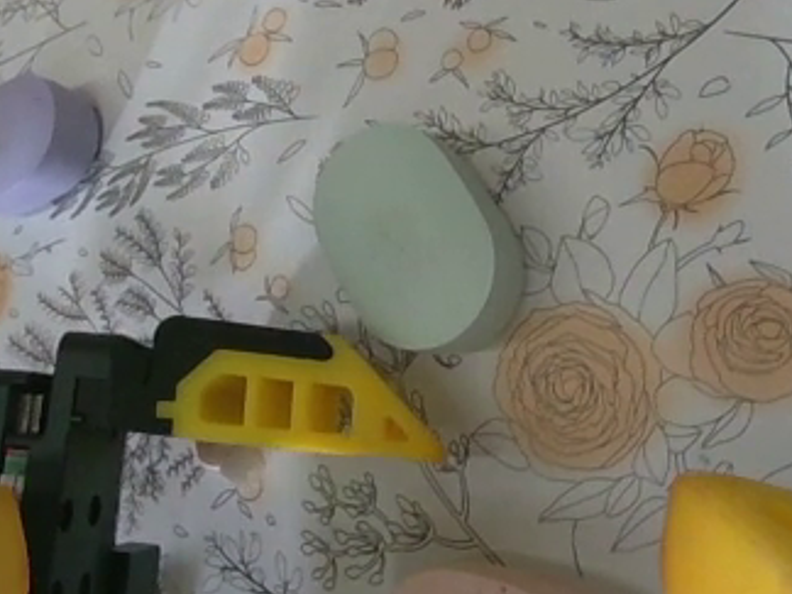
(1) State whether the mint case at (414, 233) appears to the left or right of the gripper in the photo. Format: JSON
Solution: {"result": "right"}
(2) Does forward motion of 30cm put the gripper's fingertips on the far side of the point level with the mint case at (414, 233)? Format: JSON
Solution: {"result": true}
